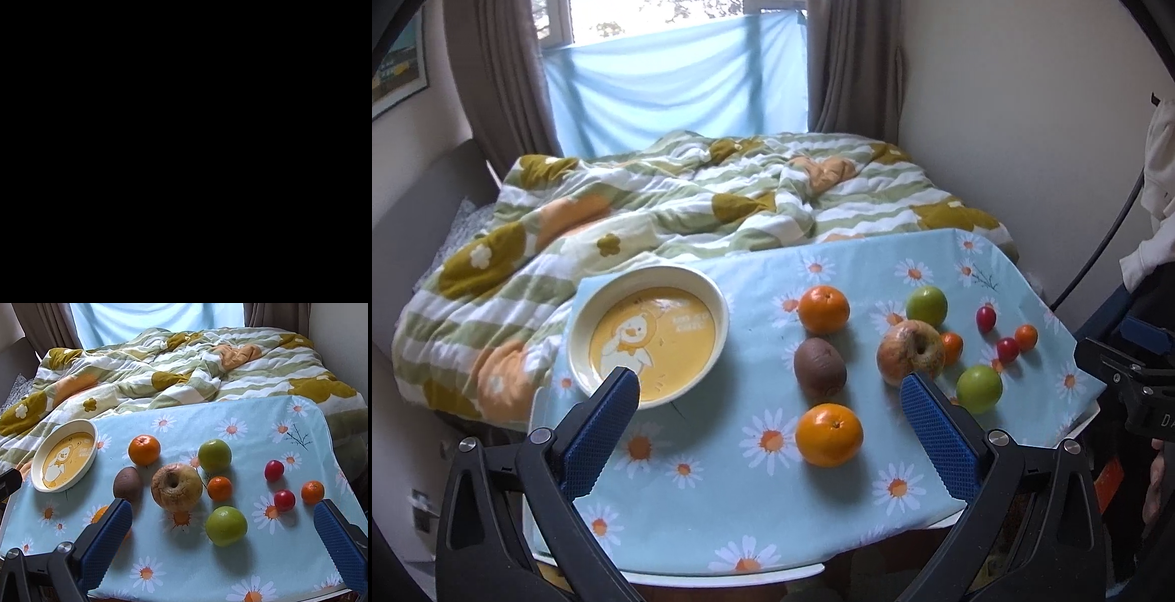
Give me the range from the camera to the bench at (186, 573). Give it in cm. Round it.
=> Approximately 26 centimeters.
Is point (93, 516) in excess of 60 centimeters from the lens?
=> No.
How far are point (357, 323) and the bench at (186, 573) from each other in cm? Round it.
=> Approximately 107 centimeters.
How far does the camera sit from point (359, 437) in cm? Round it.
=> Approximately 53 centimeters.
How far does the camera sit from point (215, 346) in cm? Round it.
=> Approximately 93 centimeters.
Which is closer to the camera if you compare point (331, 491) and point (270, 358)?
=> Point (331, 491).
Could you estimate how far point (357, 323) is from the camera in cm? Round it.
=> Approximately 57 centimeters.
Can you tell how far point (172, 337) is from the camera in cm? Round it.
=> Approximately 115 centimeters.
